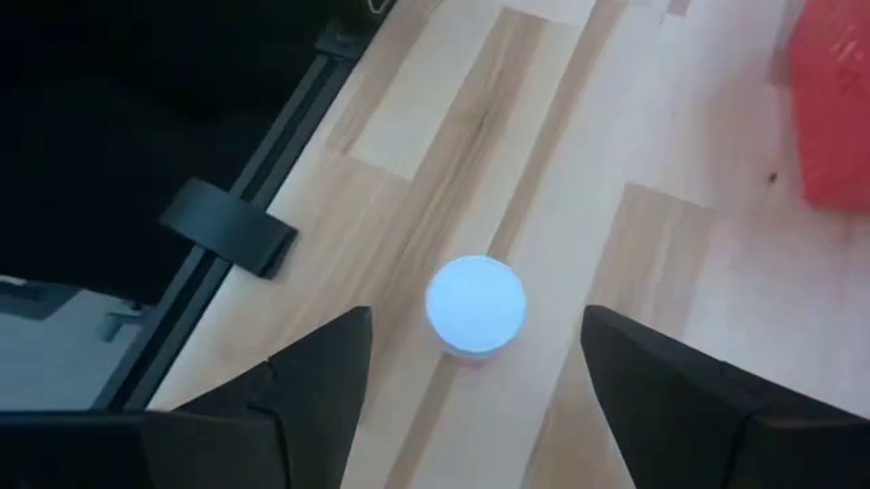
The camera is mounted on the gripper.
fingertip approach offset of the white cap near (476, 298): 1.9 cm
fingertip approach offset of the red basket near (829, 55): 9.6 cm
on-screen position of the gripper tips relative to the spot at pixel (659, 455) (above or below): above
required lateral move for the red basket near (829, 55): right
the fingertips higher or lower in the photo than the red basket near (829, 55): lower
